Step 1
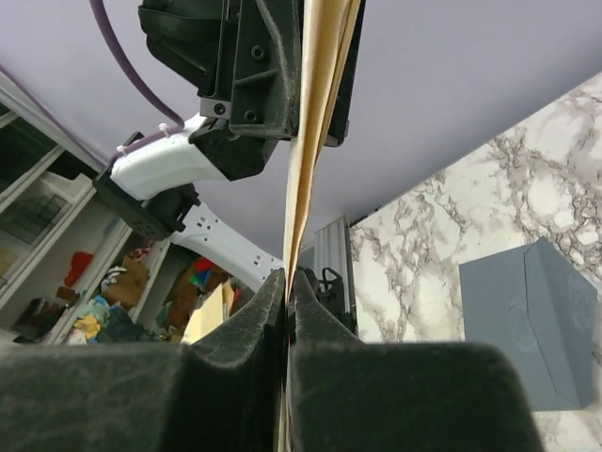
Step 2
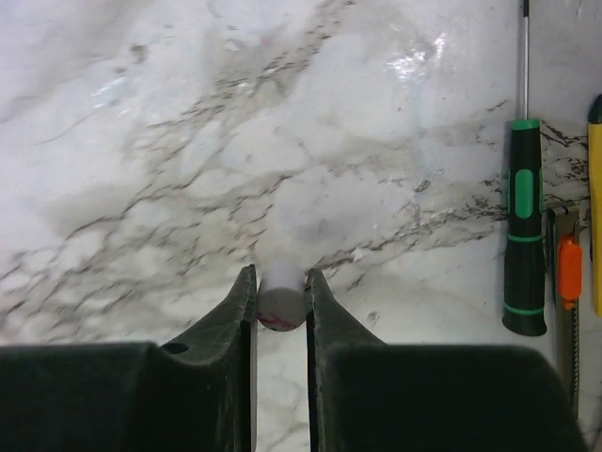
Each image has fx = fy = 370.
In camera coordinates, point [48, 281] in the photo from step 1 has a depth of 232 cm.
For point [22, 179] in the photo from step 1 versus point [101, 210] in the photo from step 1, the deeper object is point [101, 210] in the photo from step 1.
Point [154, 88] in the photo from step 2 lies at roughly 16 cm from the camera.
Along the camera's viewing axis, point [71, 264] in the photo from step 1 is 249 cm out.
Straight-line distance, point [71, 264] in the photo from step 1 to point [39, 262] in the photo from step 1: 34 cm.
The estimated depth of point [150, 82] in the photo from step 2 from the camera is 16 cm.
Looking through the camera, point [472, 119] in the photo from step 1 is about 72 cm away.
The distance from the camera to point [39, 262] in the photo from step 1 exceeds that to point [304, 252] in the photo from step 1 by 123 cm.
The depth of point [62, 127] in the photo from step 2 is 17 cm.
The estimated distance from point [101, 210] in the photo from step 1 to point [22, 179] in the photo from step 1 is 71 cm.
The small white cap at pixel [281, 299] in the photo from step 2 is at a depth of 13 cm.
